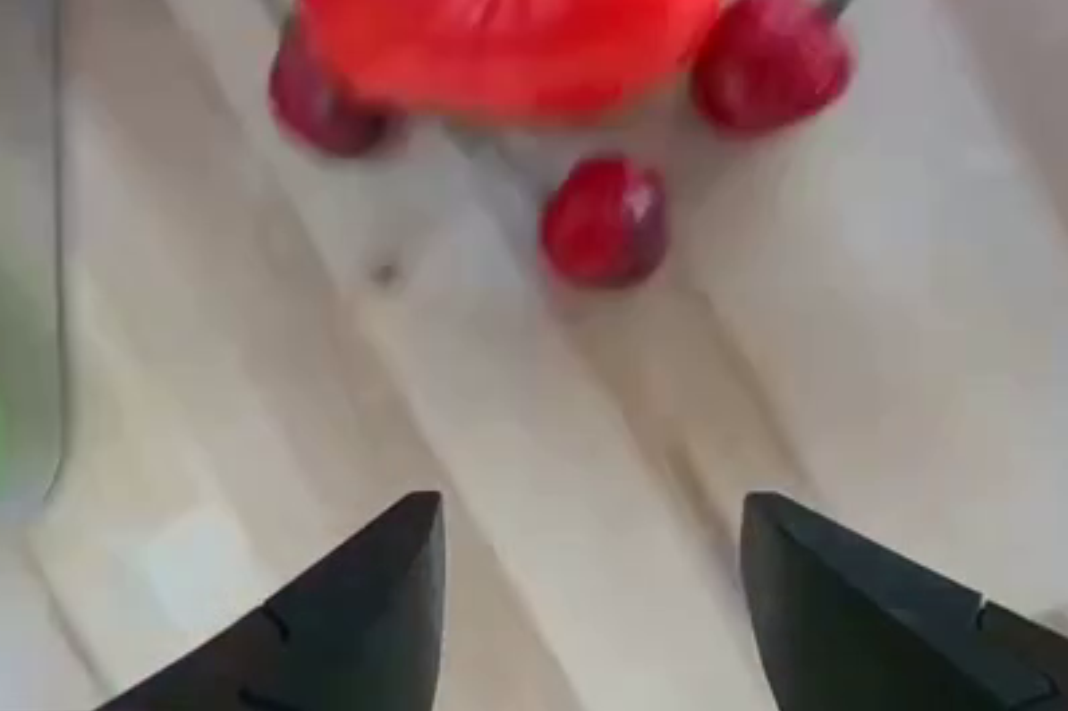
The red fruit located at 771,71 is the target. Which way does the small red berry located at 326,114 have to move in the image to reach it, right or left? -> right
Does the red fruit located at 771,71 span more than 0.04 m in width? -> no
